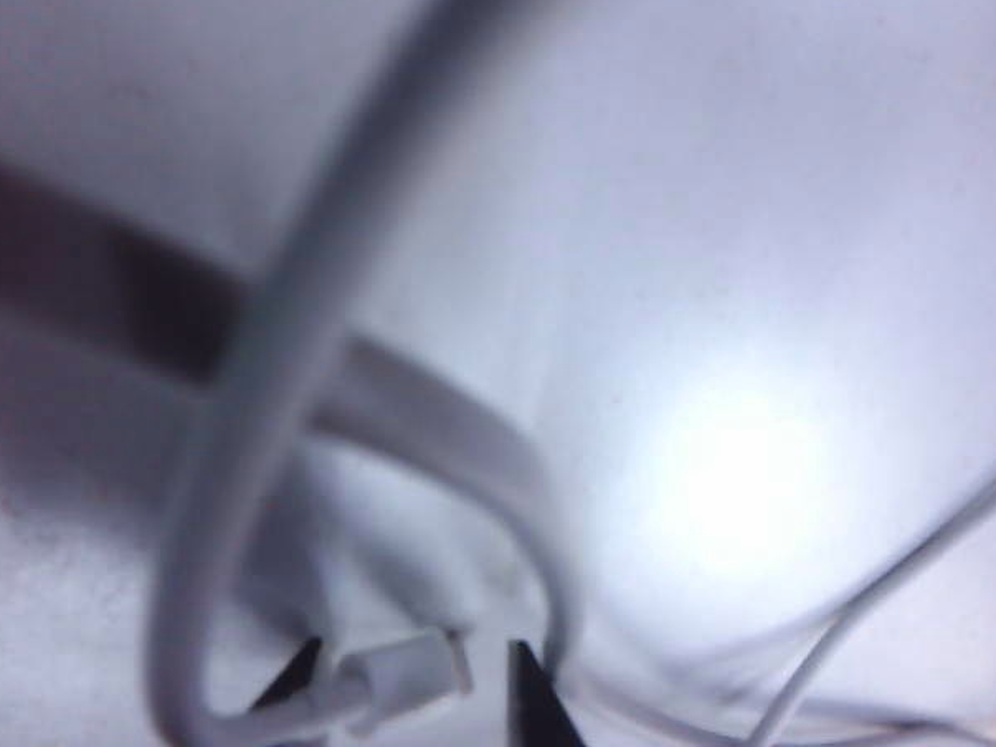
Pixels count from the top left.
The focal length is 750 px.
Input: Find the offset of the plug at pixel column 403, row 675 from the fingertip point, expressed in the gripper frame. In millimetres, please.
Output: left 3 millimeters; down 10 millimeters; forward 5 millimeters
